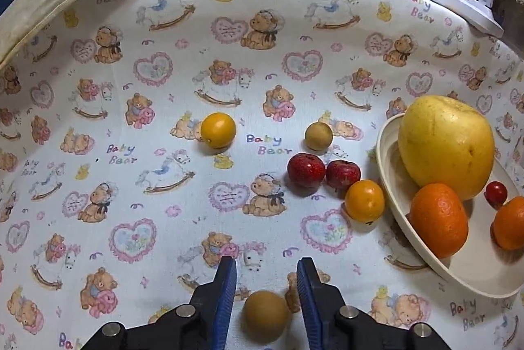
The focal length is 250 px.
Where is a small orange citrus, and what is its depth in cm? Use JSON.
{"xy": [438, 215], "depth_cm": 12.4}
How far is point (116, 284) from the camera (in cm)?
13.2
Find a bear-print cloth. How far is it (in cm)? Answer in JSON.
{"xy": [91, 209], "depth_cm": 16.2}
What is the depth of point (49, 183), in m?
0.175
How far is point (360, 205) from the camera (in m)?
0.153
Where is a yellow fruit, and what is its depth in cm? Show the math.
Pixel: (218, 126)
Edges: (206, 142), (231, 117)
Size in pixels = √((231 - 206)² + (142 - 117)²) = 35 px
True size ≈ 2.8 cm
Distance = focal length × true size / size in pixels = 250 × 2.8 / 35 = 20.0 cm
